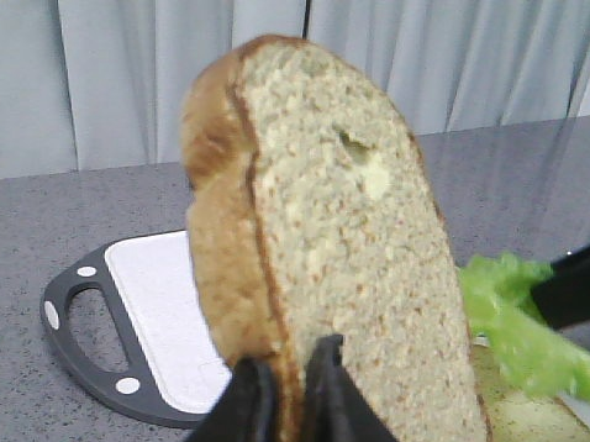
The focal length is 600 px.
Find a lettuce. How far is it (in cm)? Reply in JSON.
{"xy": [541, 363], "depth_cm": 30.7}
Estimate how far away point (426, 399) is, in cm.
16.5
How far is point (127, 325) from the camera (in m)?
0.46
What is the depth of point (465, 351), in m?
0.20
